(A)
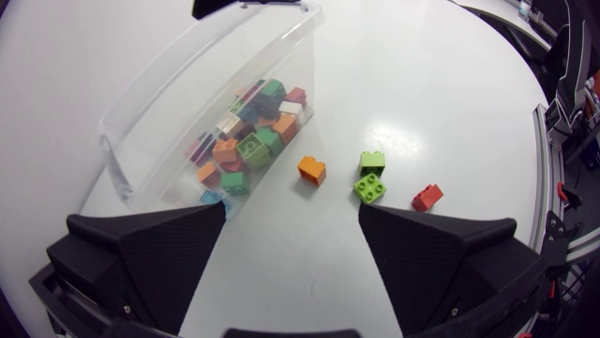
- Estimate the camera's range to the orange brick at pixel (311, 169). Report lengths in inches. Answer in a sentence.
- The range from the camera to the orange brick at pixel (311, 169) is 10.5 inches.
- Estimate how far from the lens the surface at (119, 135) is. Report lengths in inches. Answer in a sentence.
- Seen from the camera, the surface at (119, 135) lies at a depth of 8.7 inches.
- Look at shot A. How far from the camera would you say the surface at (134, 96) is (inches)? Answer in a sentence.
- The camera sees the surface at (134, 96) at a depth of 8.9 inches.
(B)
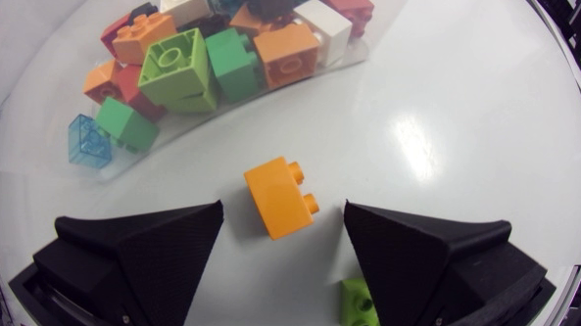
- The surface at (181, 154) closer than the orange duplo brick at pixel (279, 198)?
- no
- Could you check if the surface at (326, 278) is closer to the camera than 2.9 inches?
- no
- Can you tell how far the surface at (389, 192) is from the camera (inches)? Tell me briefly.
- The depth of the surface at (389, 192) is 4.7 inches.
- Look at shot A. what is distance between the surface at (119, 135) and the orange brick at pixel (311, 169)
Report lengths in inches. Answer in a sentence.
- Between the surface at (119, 135) and the orange brick at pixel (311, 169), the distance is 10.6 inches.
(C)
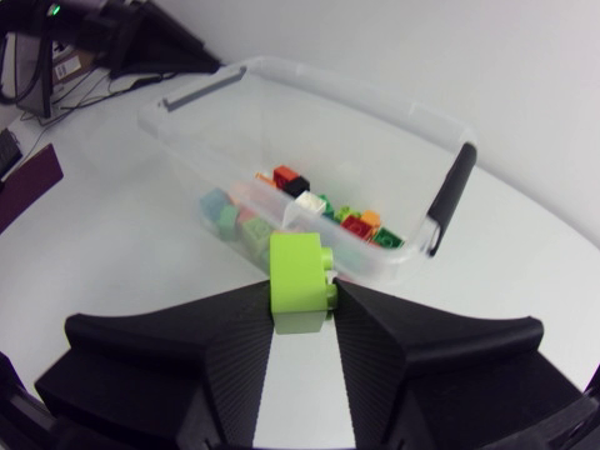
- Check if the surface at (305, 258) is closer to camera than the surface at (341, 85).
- yes
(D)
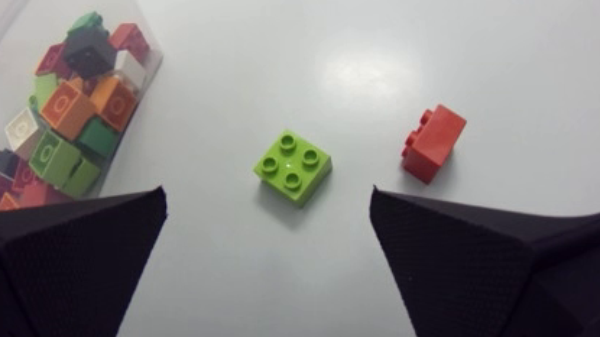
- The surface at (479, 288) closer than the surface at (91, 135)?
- yes
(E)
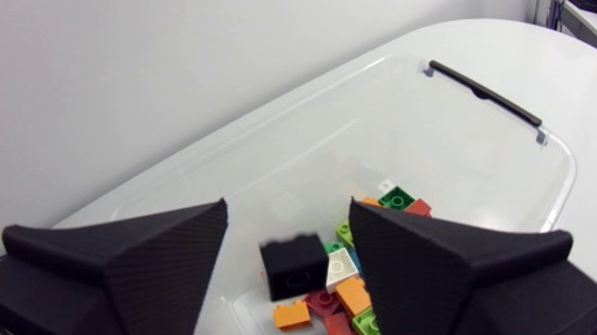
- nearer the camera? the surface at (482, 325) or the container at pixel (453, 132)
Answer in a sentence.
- For the surface at (482, 325) versus the container at pixel (453, 132), closer to the camera is the surface at (482, 325).
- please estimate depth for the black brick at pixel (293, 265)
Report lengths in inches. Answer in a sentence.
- The range from the camera to the black brick at pixel (293, 265) is 5.1 inches.
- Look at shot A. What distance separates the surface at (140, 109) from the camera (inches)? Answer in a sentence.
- From where the picture was taken, the surface at (140, 109) is about 9.4 inches away.
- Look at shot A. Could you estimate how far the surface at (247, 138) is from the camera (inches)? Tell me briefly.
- The surface at (247, 138) is at a depth of 9.0 inches.
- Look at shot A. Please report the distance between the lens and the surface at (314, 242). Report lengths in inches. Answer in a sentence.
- The surface at (314, 242) lies at roughly 9.9 inches from the camera.
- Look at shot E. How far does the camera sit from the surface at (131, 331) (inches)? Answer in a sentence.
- From the lens, the surface at (131, 331) is about 1.9 inches away.
